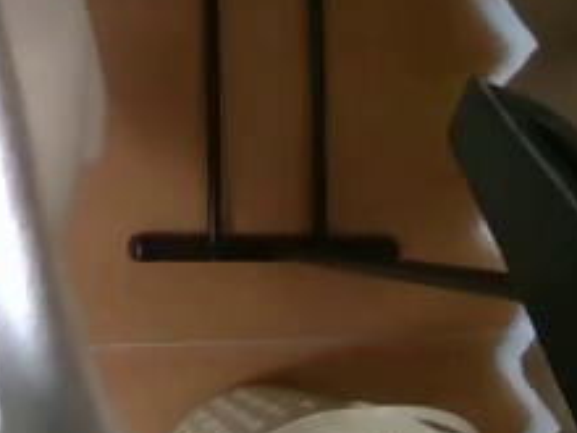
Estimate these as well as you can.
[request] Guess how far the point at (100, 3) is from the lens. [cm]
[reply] about 113.1cm
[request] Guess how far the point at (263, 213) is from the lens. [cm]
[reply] about 120.3cm
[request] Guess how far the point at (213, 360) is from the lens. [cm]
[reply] about 118.2cm
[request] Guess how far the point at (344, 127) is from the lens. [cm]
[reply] about 123.3cm
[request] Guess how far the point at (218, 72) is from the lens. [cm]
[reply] about 117.7cm
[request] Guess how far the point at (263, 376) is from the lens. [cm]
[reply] about 120.7cm
